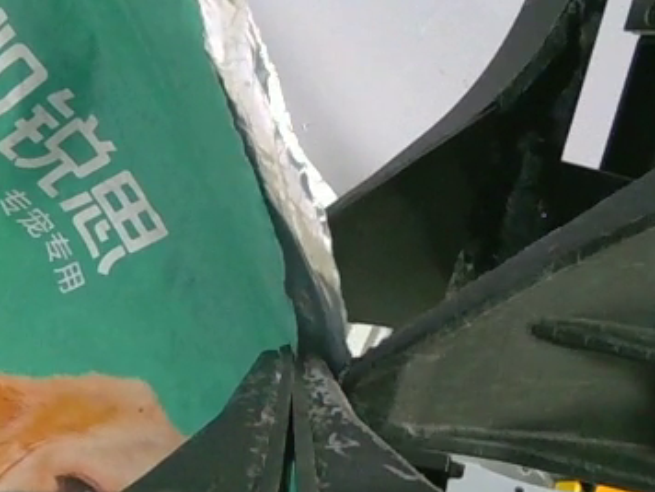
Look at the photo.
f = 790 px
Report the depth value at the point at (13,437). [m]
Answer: 0.176 m.
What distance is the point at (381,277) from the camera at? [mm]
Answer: 195 mm.
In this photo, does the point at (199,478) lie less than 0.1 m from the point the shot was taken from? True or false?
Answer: True.
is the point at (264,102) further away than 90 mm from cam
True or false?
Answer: True.
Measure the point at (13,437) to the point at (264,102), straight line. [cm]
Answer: 10.1 cm.
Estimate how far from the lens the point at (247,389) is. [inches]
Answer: 4.6 in.
